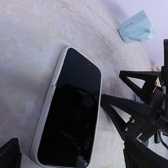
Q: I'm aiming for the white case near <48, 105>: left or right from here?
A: left
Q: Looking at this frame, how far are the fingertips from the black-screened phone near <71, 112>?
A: approximately 48 mm
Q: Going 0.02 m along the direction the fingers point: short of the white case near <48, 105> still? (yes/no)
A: yes
